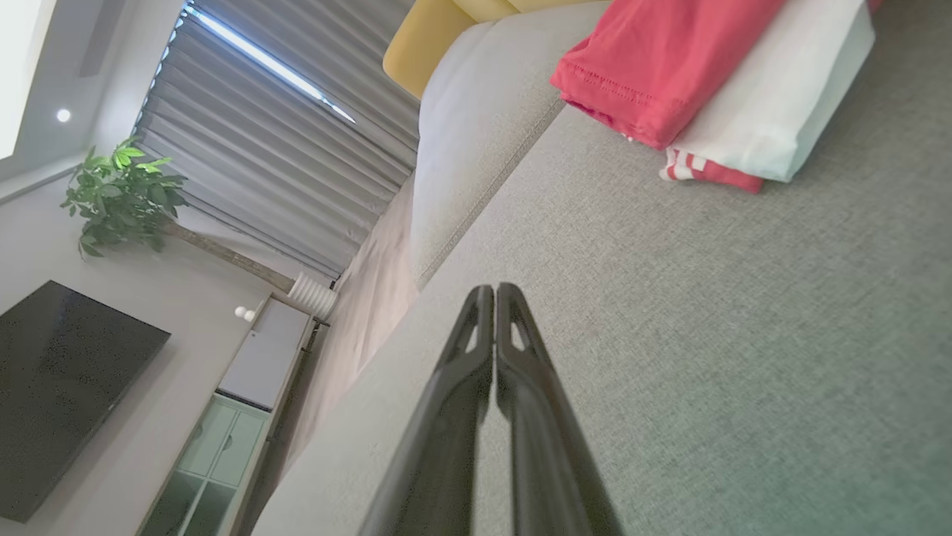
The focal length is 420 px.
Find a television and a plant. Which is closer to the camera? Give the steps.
Television: pixel (38, 402), depth ≈ 188.2 cm
Plant: pixel (118, 196), depth ≈ 276.5 cm
Comparison: 188.2 < 276.5
Closer: television
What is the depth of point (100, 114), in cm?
326.0
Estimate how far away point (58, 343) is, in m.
2.137
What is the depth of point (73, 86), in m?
2.865
